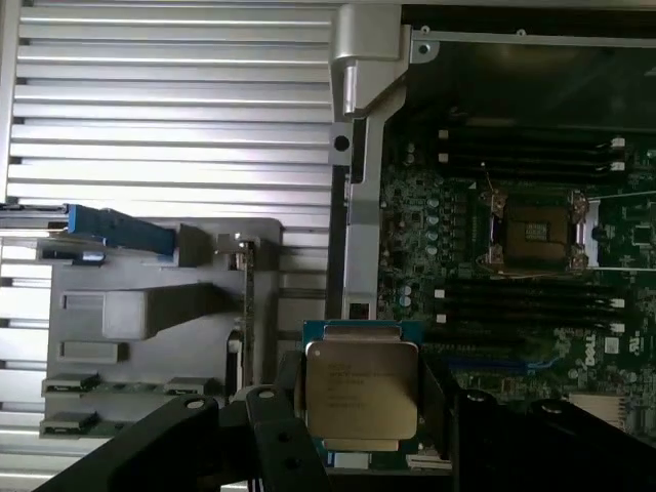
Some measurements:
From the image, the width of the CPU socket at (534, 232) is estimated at 0.08 m.
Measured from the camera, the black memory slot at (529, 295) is 0.35 m away.
